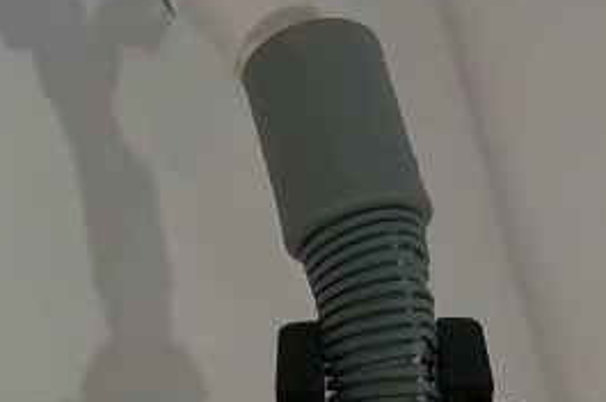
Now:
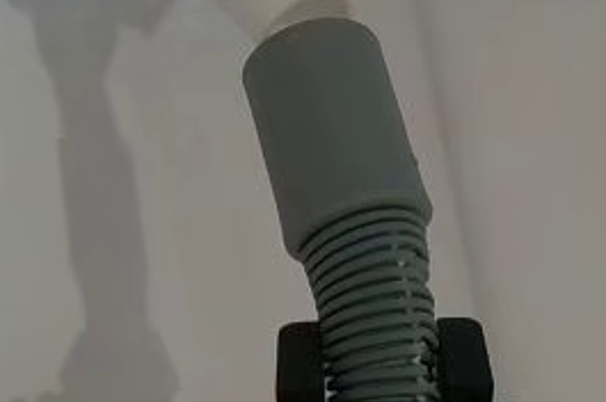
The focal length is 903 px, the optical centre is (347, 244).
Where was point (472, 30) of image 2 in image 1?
[486, 7]
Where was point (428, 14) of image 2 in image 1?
out of view
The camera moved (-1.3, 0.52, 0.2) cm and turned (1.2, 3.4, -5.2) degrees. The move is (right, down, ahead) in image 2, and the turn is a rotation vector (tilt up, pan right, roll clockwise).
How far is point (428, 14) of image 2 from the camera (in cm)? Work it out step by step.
In image 1: out of view, so can't triangulate
Estimated depth: about 61.1 cm
